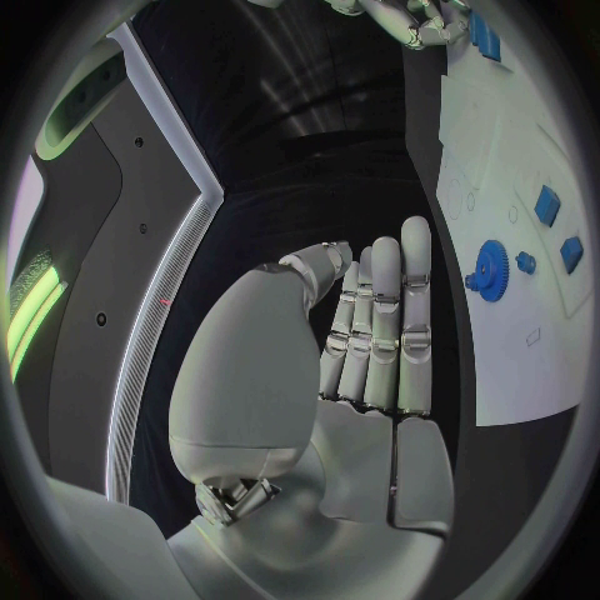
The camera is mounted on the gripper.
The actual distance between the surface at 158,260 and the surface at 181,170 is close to 3.0 ft.
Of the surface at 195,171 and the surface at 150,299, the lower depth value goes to the surface at 150,299.
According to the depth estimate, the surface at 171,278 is 4.6 ft from the camera.
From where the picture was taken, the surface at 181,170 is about 4.8 ft away.
